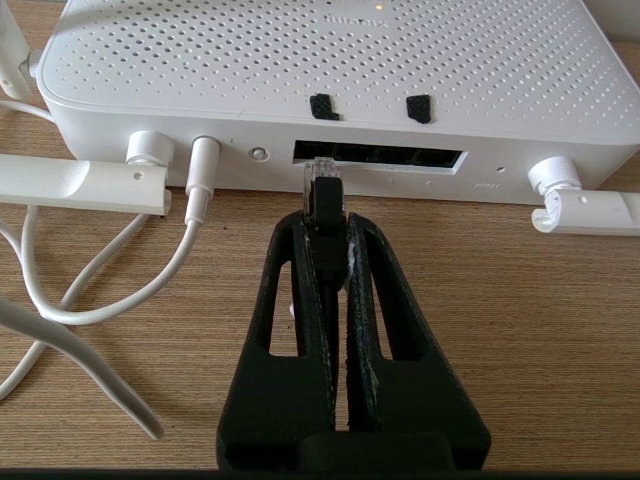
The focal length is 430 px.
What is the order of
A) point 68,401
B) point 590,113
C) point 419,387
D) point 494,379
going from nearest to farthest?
point 419,387 < point 68,401 < point 494,379 < point 590,113

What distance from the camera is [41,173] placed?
11.4 centimetres

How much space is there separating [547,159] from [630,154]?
29 mm

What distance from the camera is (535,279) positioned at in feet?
0.485

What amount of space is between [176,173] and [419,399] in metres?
0.105

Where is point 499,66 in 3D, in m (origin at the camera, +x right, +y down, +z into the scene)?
(0.061, -0.060, 0.154)

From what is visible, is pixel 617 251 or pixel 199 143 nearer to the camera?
pixel 199 143

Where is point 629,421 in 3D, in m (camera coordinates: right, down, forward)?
(0.085, 0.050, 0.125)

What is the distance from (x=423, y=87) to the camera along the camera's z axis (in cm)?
14.2

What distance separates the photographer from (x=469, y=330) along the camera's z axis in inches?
5.30

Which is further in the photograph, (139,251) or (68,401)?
(139,251)

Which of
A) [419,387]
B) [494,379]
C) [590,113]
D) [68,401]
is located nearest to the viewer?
[419,387]

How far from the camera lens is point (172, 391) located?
4.45 inches

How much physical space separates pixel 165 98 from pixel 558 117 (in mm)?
123

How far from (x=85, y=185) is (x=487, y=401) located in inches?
5.00

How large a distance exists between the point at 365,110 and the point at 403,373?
0.275ft

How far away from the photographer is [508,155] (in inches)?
5.64

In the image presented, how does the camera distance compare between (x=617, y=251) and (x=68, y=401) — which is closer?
(x=68, y=401)

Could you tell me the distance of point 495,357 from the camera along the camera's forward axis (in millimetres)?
131

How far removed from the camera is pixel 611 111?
0.150m

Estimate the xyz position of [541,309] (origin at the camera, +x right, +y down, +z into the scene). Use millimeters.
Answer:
(70, 22, 142)

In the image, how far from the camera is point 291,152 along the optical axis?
0.137 m

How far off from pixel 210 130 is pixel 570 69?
0.127 metres
